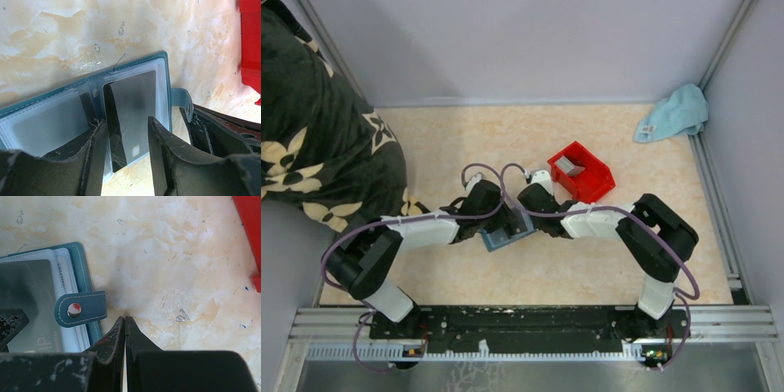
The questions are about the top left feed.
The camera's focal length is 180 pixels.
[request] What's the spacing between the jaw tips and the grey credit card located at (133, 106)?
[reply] Around 1.3 cm.
